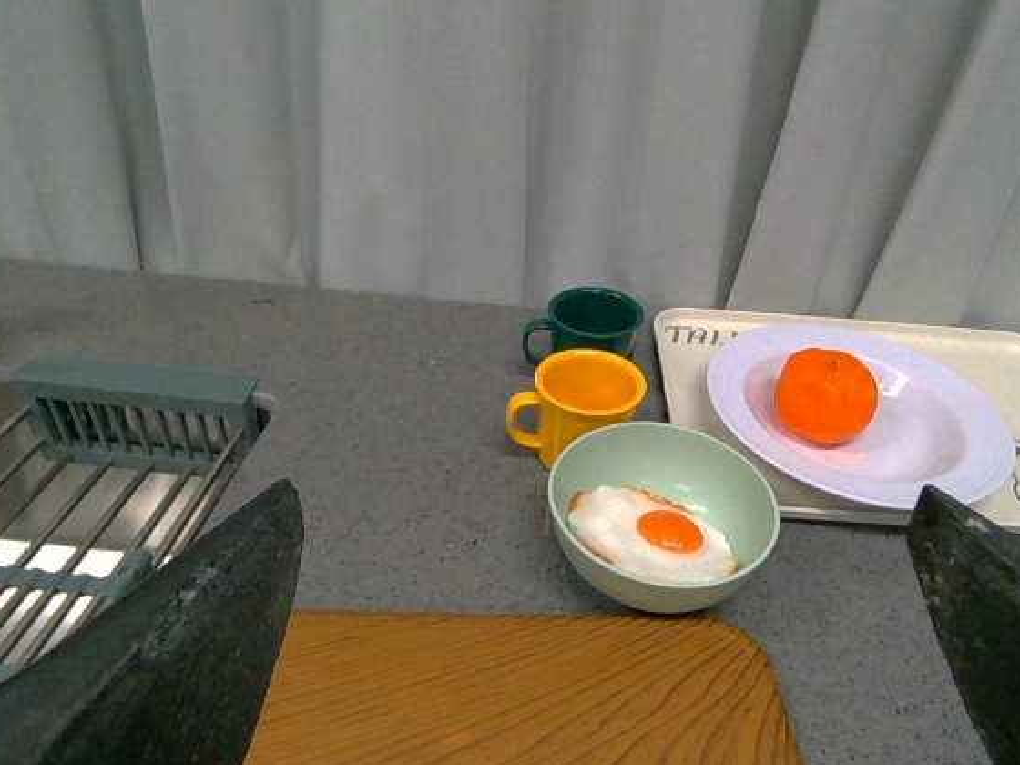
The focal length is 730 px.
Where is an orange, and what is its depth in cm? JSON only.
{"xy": [827, 392], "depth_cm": 52.7}
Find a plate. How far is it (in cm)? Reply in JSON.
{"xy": [937, 432], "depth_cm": 57.8}
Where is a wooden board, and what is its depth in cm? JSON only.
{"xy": [390, 705], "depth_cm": 35.2}
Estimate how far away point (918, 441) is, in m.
0.572
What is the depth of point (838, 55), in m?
0.558
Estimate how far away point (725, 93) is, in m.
0.589
